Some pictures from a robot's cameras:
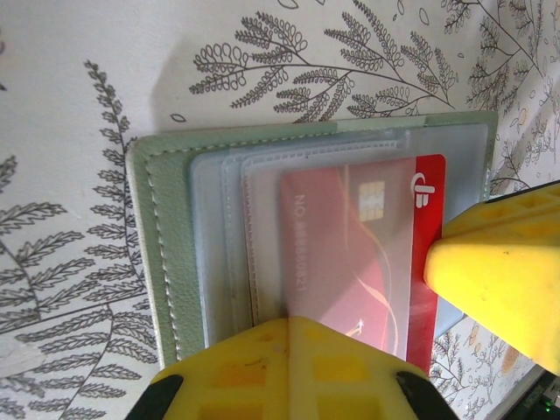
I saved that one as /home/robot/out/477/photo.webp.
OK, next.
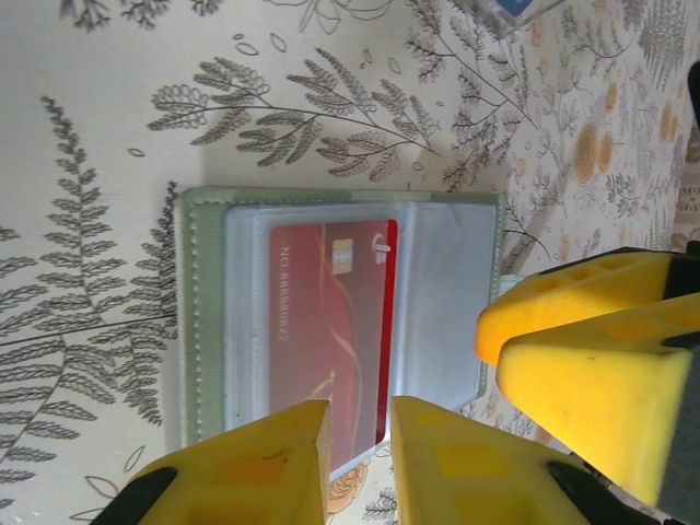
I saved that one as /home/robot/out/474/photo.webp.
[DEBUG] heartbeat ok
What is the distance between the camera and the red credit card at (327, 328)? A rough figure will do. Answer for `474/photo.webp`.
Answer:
The z-distance from the camera to the red credit card at (327, 328) is 13 cm.
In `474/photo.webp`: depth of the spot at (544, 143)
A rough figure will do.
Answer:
The spot at (544, 143) lies at roughly 24 cm from the camera.
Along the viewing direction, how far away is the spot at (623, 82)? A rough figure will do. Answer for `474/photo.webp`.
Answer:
The spot at (623, 82) appears at a camera distance of 32 cm.
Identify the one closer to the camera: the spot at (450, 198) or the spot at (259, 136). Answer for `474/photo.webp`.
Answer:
Of the spot at (450, 198) and the spot at (259, 136), the camera is closer to the spot at (259, 136).
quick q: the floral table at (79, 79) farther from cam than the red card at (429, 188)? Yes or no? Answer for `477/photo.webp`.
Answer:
no
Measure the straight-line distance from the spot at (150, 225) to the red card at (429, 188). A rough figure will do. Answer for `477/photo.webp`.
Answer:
The segment joining the spot at (150, 225) and the red card at (429, 188) has a length of 9 cm.
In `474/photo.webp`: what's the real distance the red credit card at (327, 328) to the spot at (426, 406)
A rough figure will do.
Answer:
A string stretched from the red credit card at (327, 328) to the spot at (426, 406) would measure 5 cm.
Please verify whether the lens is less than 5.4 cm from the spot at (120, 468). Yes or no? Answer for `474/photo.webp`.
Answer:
no
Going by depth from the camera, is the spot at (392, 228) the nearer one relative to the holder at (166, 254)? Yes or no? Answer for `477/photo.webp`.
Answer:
no
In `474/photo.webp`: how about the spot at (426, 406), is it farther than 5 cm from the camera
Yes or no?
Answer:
yes
